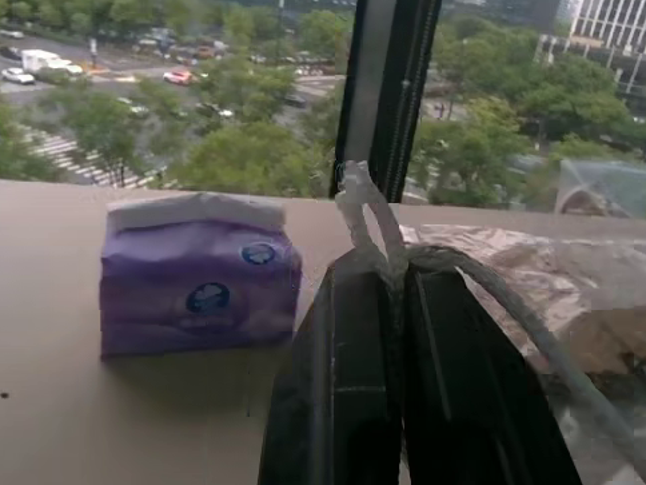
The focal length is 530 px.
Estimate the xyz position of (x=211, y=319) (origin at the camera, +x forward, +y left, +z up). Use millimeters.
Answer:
(309, 65, -45)

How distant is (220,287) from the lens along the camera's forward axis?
0.30 meters

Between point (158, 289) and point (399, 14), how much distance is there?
0.69 metres

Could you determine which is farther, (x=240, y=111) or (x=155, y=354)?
(x=240, y=111)

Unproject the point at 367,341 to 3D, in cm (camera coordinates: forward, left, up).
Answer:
(7.0, -0.6, -1.3)

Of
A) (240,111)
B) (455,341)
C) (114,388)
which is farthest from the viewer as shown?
(240,111)

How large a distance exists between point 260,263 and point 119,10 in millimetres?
762

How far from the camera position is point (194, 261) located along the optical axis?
294 millimetres

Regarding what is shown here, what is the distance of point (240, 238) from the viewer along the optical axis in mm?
320

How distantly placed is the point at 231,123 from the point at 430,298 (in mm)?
942

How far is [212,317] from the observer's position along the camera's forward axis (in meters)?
0.31

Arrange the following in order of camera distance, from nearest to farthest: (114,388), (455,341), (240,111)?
(455,341), (114,388), (240,111)

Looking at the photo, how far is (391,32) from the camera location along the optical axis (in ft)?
2.72

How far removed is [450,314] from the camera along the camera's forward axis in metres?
0.07

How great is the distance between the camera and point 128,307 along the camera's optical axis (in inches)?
11.52

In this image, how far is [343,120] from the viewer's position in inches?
39.36

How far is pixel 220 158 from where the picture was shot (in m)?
0.99

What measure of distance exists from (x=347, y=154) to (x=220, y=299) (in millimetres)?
733

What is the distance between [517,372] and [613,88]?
1091 millimetres

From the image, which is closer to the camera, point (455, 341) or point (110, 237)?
point (455, 341)

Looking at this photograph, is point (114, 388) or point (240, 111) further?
point (240, 111)

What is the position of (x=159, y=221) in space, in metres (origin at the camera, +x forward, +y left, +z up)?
(0.323, 0.100, 0.013)
